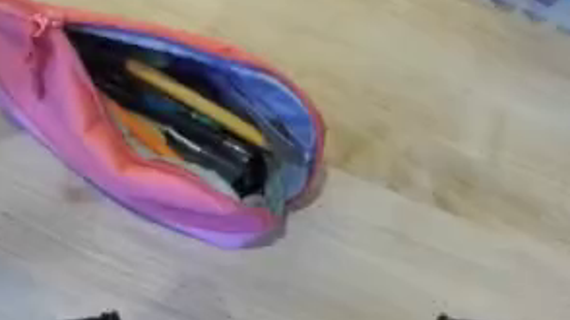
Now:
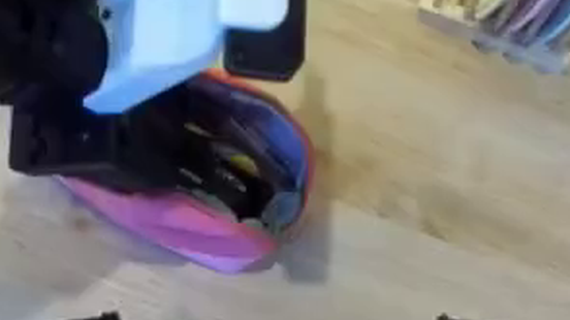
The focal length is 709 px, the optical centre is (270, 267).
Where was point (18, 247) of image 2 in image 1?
[6, 219]
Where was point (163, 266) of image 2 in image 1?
[160, 241]
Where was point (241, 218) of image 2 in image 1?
[242, 195]
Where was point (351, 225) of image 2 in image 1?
[359, 198]
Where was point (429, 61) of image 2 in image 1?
[445, 19]
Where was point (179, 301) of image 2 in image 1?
[176, 278]
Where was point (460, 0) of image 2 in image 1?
out of view
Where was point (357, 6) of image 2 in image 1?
out of view
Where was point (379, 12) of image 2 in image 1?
out of view
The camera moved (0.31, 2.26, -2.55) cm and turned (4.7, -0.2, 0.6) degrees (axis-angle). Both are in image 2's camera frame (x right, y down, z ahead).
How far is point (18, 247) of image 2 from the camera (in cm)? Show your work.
In image 1: (6, 219)
Lens distortion: small
Corrected for the turn = (6, 219) rotated by (-4.7, 0.2, -0.6) degrees = (9, 280)
Disparity in y = 280 - 247 = 33 px
Pixels from centre = 280 - 267 = 13 px
Depth = (focal length · move down - pixels from centre · move ahead) / disparity = (709 · 2.26 - 13 · (-2.55)) / 33 = (1602.34 - (-33.15)) / 33 = 1635.49 / 33 = 49.6 cm
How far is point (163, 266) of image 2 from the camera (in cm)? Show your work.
In image 1: (160, 241)
Lens distortion: small
Corrected for the turn = (160, 241) rotated by (-4.7, 0.2, -0.6) degrees = (163, 300)
Disparity in y = 300 - 266 = 34 px
Pixels from centre = 300 - 267 = 33 px
Depth = (focal length · move down - pixels from centre · move ahead) / disparity = (709 · 2.26 - 33 · (-2.55)) / 34 = (1602.34 - (-84.15)) / 34 = 1686.49 / 34 = 49.6 cm
